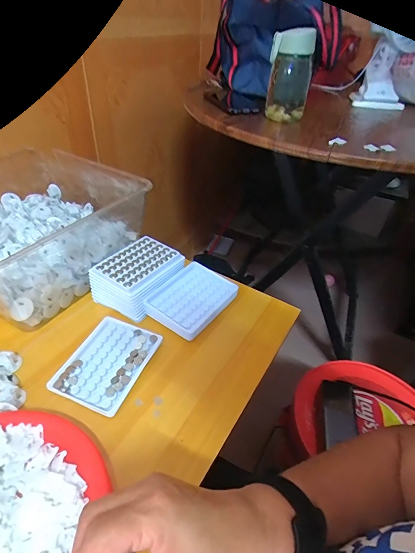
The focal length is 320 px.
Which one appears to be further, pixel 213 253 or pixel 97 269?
pixel 213 253

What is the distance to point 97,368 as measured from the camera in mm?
431

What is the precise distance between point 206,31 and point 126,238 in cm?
66.4

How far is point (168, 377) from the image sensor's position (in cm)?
43.2

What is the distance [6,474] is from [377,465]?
0.357m

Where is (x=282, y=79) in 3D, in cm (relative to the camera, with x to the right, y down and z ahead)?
(12.9, -34.1, 56.2)

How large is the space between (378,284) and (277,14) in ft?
3.687

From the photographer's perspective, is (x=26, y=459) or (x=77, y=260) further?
(x=77, y=260)

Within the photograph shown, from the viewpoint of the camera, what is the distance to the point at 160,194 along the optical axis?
3.397ft

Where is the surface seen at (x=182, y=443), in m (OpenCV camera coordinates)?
(-0.029, 0.190, 0.370)

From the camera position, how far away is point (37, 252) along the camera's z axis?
1.650ft

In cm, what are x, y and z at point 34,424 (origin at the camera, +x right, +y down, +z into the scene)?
(-19.1, 16.4, 36.0)

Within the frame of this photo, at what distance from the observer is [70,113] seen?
67.6 cm

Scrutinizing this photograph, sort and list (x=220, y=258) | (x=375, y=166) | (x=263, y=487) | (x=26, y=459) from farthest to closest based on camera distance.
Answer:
1. (x=220, y=258)
2. (x=375, y=166)
3. (x=26, y=459)
4. (x=263, y=487)

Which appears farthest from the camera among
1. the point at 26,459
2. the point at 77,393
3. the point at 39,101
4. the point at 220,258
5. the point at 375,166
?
the point at 220,258

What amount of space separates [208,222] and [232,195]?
0.196 m

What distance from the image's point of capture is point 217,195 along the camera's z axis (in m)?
1.365

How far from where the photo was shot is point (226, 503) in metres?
0.231

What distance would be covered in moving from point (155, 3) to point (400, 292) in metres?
1.341

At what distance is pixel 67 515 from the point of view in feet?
0.998

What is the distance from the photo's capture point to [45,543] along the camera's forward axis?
0.947 feet

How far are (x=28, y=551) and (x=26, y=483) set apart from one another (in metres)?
0.056

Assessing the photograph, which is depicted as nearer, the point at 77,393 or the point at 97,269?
the point at 77,393
